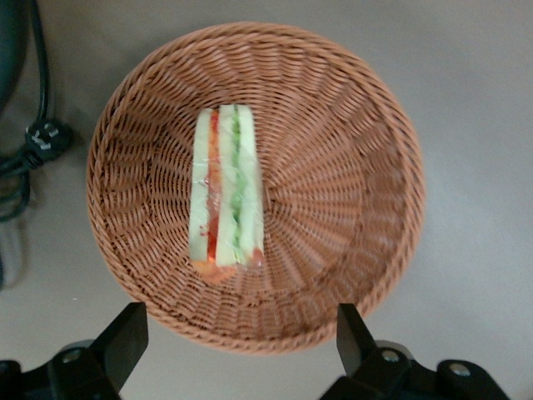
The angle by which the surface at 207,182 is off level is 46 deg.
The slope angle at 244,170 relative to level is 49 deg.
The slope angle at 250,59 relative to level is 61 deg.
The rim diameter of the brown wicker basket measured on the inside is 271 mm.
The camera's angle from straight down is 13 deg.
